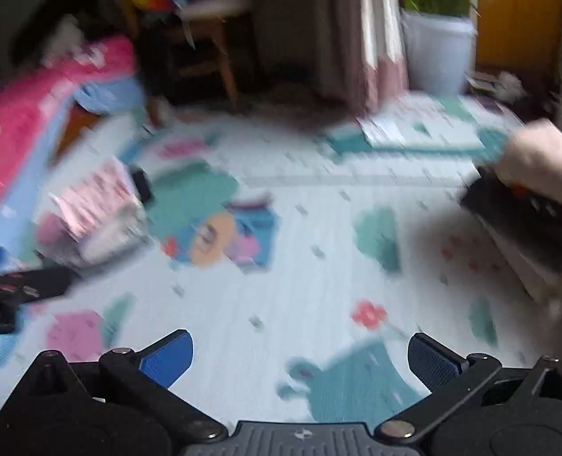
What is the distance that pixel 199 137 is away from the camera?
1226 mm

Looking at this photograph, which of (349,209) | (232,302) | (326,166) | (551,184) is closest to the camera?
(551,184)

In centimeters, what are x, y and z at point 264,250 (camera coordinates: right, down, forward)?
(-3.7, 4.9, 71.3)

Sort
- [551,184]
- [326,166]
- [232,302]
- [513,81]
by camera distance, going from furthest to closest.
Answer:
[513,81], [326,166], [232,302], [551,184]

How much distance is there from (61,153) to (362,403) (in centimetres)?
105.9

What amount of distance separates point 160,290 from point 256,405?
1.112 ft

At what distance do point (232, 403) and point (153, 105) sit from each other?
48.21 inches

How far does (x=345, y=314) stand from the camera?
565mm

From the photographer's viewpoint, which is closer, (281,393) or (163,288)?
(281,393)

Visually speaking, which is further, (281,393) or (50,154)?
(50,154)

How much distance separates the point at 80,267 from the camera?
0.62m

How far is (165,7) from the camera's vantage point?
3.198 feet

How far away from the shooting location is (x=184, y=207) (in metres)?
0.89

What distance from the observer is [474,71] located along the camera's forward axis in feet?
4.32

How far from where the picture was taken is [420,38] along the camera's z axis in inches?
42.19

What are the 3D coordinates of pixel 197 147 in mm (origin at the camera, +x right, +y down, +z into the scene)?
(-306, -295, 1153)

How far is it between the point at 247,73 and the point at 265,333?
4.290 feet

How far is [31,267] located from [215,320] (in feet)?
1.95

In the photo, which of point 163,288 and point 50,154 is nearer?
point 163,288

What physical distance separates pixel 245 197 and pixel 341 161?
0.30 m

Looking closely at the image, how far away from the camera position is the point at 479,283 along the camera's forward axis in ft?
1.83

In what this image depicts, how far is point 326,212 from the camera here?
0.78 meters

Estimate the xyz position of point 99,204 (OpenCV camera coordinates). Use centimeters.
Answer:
(-36.8, -5.4, 59.4)
